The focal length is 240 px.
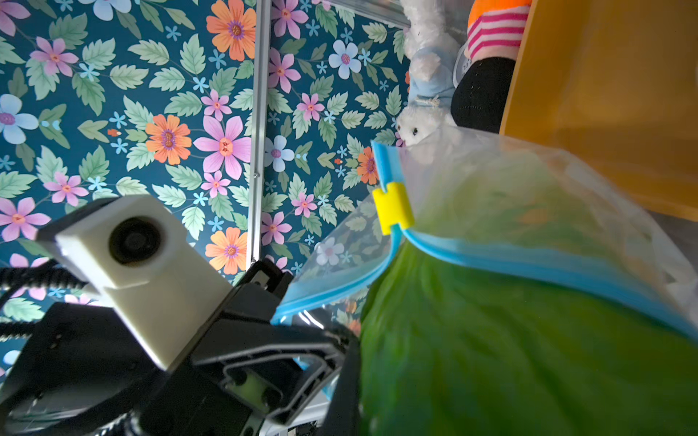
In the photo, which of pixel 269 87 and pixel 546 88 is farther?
pixel 269 87

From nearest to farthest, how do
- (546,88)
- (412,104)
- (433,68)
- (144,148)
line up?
(546,88)
(433,68)
(412,104)
(144,148)

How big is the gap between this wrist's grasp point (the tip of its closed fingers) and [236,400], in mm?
79

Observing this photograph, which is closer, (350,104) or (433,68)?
(433,68)

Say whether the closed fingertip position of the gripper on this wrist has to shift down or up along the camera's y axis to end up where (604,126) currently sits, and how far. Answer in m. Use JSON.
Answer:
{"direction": "up", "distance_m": 0.134}

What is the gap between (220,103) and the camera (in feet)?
1.88

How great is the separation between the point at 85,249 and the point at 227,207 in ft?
1.89

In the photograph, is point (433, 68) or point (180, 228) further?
point (433, 68)

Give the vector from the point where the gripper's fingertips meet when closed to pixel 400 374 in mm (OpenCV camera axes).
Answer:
(13, 0, -13)

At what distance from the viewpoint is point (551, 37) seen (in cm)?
26.3

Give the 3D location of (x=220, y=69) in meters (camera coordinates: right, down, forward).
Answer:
(-0.324, -0.307, 0.560)

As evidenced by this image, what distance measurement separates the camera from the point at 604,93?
25.4 centimetres

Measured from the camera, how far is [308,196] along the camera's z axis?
683 mm

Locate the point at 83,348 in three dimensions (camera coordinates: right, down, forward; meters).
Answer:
(-0.172, 0.079, 0.151)

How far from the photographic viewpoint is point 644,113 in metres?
0.23

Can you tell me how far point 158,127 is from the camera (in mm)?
547

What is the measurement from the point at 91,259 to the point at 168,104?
0.60 metres

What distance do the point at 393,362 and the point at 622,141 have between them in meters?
0.31

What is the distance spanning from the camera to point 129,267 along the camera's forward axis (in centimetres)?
10.7

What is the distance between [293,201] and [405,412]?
0.64 meters

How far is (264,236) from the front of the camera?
668 millimetres

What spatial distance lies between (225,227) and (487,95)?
2.052ft

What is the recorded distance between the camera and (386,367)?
0.08m

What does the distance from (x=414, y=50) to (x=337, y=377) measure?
57.1cm

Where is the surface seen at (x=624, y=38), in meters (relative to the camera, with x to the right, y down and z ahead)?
(0.261, -0.160, 0.240)

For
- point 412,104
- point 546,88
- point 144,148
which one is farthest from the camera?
point 144,148

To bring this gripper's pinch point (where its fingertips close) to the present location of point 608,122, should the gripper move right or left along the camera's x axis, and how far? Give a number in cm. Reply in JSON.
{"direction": "right", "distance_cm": 25.4}
